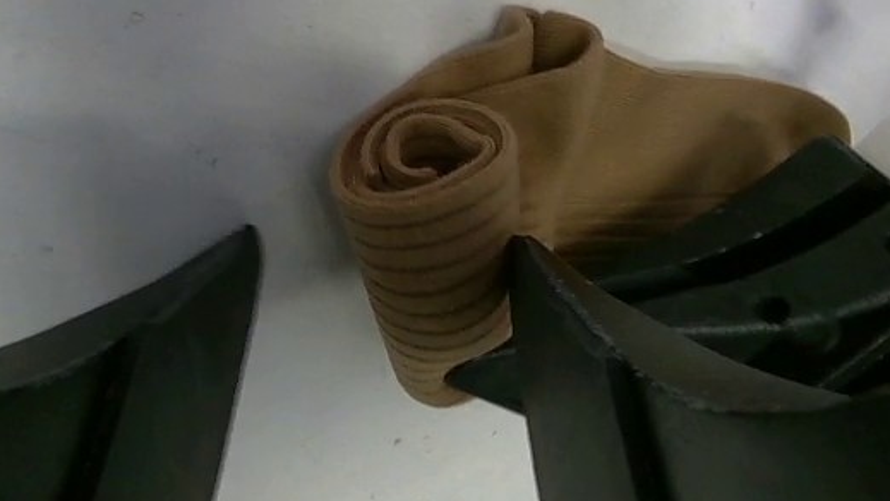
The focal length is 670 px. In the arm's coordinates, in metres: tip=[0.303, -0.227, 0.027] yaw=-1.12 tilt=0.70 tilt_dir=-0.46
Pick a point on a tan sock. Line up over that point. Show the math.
Tan sock: at (534, 132)
Spot straight below the gripper: (380, 247)
Offset right in the picture ≈ 0.046 m
Offset up in the picture ≈ 0.015 m
Picture right, in the arm's axes = (cos(yaw), sin(yaw)) = (cos(-1.12), sin(-1.12)) = (0.436, -0.900)
Picture up, in the arm's axes = (-sin(yaw), cos(yaw)) = (0.900, 0.436)
Move = offset right · picture right + offset up · picture up = 0.046 · (0.436, -0.900) + 0.015 · (0.900, 0.436) = (0.034, -0.035) m
Target = tip + move = (0.303, -0.227) + (0.034, -0.035) = (0.337, -0.262) m
Distance to move = √(0.034² + (-0.035)²) = 0.049 m
Lined up before moving (within 0.02 m)? 0.049 ≥ 0.02, so no
